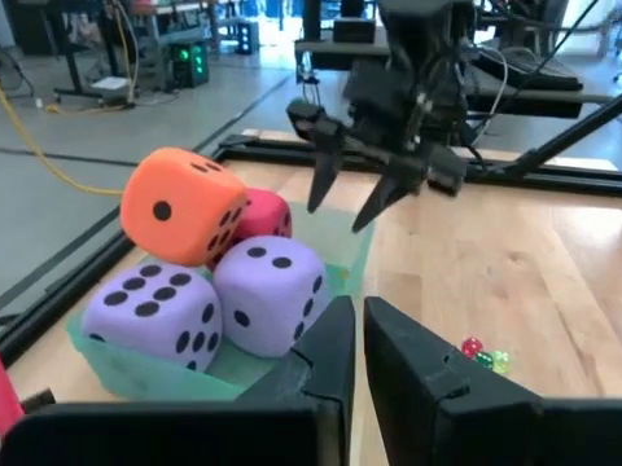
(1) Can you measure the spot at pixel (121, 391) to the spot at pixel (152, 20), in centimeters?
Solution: 448.9 cm.
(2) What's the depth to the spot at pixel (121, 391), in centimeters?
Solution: 32.8 cm.
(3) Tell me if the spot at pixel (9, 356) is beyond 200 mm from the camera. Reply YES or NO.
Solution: YES.
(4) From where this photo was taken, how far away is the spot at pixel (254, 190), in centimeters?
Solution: 46.1 cm.
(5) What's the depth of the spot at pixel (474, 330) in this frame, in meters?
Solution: 0.401 m.
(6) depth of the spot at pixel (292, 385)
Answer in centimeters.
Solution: 6.3 cm.
